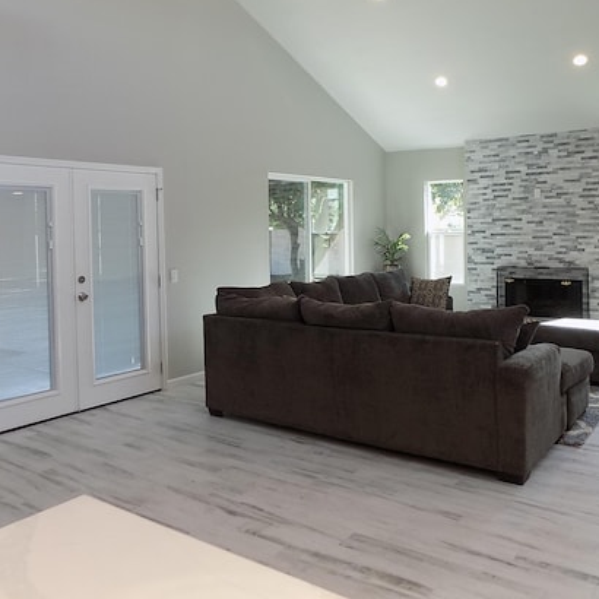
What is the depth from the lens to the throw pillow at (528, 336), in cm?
403.9
